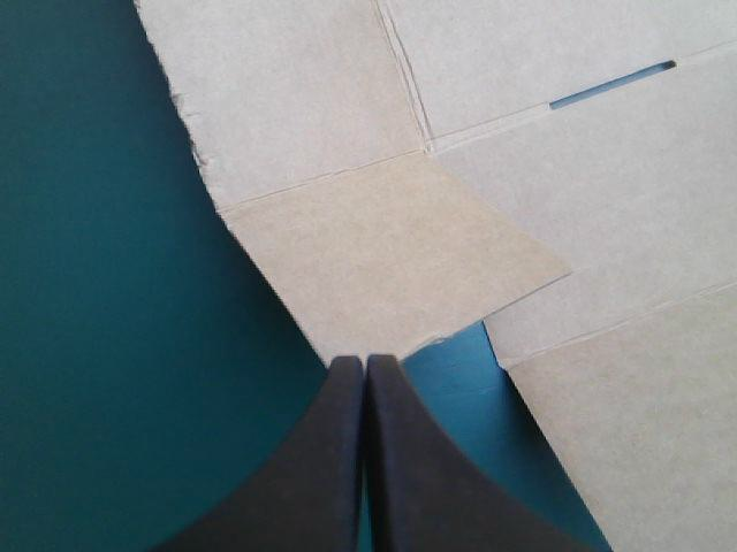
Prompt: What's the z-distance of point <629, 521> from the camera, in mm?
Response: Approximately 254 millimetres.

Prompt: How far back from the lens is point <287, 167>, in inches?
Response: About 10 inches from the camera.

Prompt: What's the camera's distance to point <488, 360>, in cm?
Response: That's 25 centimetres.

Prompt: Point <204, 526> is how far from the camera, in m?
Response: The camera is 0.06 metres from point <204, 526>.

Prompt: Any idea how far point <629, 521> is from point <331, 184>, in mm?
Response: Roughly 199 millimetres in a straight line.

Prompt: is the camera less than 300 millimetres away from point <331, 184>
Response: Yes.

